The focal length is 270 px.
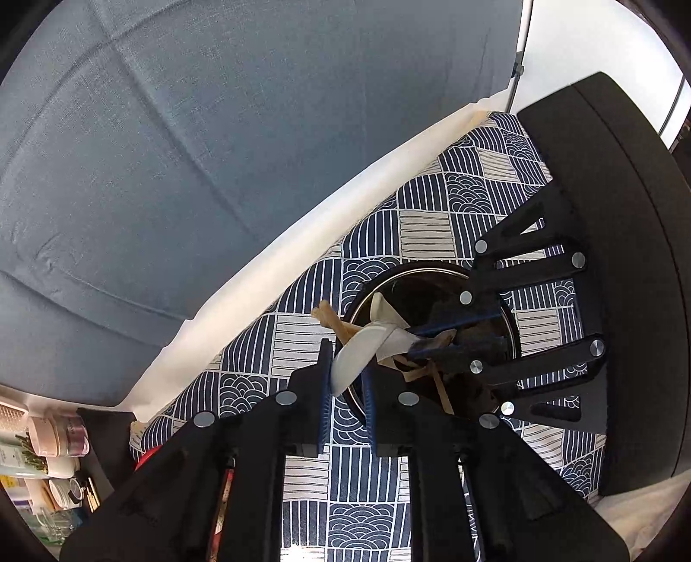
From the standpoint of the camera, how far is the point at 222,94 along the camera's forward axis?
0.517 feet

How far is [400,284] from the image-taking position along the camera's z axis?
0.155m

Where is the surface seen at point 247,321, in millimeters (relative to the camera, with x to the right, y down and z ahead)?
(-122, 50, 318)

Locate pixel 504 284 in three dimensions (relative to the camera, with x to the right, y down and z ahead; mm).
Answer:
(77, 1, 112)

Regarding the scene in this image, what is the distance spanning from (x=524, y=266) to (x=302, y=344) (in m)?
0.251

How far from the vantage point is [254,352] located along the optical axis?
0.291m

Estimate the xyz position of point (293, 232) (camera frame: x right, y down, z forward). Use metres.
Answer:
(-0.071, -0.067, 0.360)

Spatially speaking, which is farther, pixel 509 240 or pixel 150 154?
pixel 150 154

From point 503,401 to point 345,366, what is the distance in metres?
0.081

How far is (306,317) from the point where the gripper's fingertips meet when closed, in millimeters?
187

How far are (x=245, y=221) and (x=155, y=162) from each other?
13.7cm

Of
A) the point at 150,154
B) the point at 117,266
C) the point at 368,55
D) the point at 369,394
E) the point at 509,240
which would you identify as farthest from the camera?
the point at 368,55

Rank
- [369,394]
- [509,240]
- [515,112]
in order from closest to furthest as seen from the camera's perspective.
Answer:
[369,394], [509,240], [515,112]

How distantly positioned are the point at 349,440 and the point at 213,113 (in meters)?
0.340

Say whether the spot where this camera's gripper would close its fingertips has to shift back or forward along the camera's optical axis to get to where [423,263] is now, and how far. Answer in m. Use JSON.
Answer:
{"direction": "forward", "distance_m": 0.021}

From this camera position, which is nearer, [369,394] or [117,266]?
[369,394]

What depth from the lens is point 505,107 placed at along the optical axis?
591 millimetres

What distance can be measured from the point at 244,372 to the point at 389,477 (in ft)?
0.676

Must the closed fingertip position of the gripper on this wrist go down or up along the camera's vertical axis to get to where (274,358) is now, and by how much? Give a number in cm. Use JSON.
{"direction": "down", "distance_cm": 5.3}

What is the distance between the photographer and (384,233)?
344 millimetres

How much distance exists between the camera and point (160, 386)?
0.972 feet

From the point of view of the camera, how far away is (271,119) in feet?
0.692

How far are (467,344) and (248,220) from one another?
26.1cm

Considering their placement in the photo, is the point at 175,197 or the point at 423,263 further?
the point at 175,197

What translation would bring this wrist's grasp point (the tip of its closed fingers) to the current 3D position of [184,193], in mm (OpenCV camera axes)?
(-144, -114, 69)

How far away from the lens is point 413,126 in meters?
0.383

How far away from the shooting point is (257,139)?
0.713 feet
